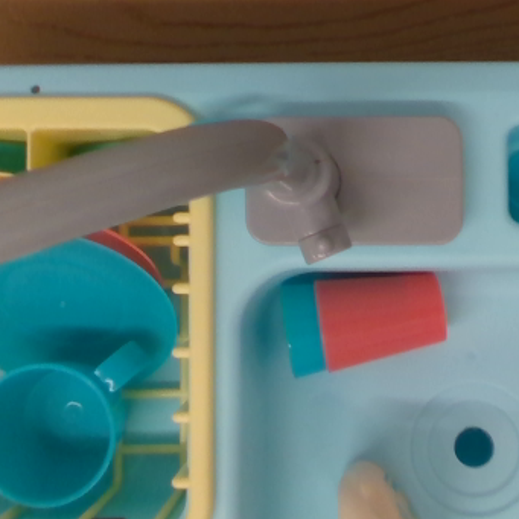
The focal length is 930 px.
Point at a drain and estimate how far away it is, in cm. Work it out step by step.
Pixel: (475, 437)
Edges: (475, 384), (475, 513)
Apparent span = 513 - 384 = 129 px
Actual span ≈ 5.9 cm
Depth = focal length × actual span / apparent span = 930 × 5.9 / 129 = 42.5 cm
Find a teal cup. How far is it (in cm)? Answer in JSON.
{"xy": [49, 423], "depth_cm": 42.2}
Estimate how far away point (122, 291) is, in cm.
38.9
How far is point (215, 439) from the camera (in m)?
0.36
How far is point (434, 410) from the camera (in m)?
0.43
